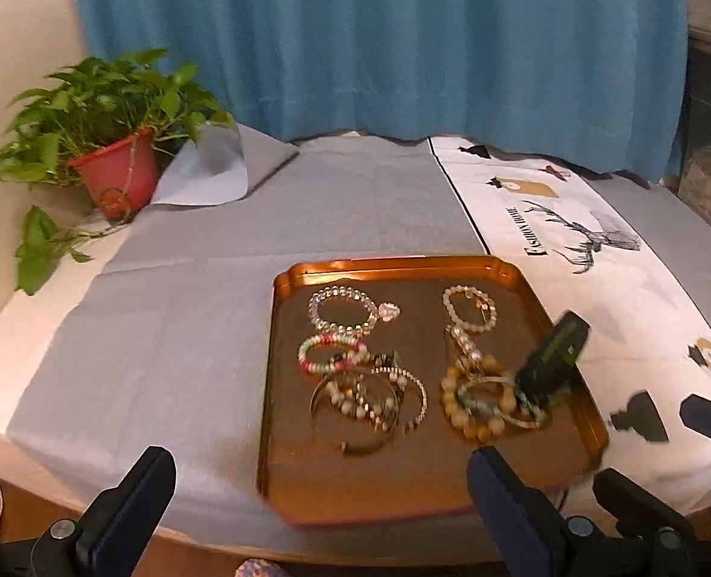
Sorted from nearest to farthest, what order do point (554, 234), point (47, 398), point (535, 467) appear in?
point (535, 467) < point (47, 398) < point (554, 234)

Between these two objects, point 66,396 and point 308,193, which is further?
point 308,193

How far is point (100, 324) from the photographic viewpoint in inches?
13.59

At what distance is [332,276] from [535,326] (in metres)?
0.208

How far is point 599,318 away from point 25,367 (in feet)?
2.138

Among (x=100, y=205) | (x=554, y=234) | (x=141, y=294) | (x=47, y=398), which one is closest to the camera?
(x=47, y=398)

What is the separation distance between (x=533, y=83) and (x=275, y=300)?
2.073 ft

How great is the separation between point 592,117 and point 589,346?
54.9cm

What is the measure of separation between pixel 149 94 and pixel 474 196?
20.30 inches

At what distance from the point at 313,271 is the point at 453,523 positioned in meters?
0.271

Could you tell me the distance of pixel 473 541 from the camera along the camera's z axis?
0.811 ft

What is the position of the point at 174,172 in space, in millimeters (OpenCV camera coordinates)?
(-305, -212, 566)

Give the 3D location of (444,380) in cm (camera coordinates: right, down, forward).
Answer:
(6.9, 6.9, 27.4)

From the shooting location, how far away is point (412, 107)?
0.652 meters

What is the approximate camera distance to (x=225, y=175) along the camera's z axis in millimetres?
594

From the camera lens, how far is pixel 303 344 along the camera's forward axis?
0.309 metres

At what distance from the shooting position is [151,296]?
1.242 ft

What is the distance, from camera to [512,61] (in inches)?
21.62

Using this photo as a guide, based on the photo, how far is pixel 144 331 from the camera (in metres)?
0.334

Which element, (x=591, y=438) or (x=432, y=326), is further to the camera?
(x=432, y=326)

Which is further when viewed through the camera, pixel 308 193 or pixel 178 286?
pixel 308 193

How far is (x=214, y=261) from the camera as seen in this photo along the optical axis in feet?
1.390

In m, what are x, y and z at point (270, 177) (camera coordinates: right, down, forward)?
(-0.144, -0.200, 0.624)
